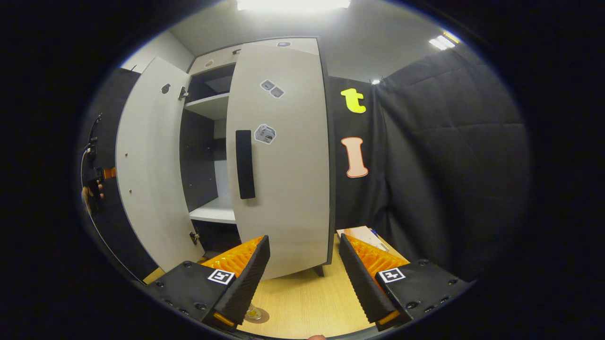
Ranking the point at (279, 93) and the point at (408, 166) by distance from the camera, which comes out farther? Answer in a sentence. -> For the point at (279, 93) versus the point at (408, 166), the deeper object is the point at (408, 166).
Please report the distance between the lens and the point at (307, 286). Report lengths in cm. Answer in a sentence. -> The camera sees the point at (307, 286) at a depth of 44.8 cm.
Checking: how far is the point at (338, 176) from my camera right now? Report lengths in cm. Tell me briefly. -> The scene depth at the point at (338, 176) is 100.1 cm.
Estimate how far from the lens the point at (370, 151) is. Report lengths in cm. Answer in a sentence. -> The range from the camera to the point at (370, 151) is 106.5 cm.
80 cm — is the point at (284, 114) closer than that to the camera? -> yes
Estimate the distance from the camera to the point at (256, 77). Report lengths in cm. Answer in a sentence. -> From the lens, the point at (256, 77) is about 33.4 cm away.
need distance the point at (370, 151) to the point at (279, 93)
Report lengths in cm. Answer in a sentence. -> In the real scene, the point at (370, 151) and the point at (279, 93) are separated by 91.6 cm, point to point.
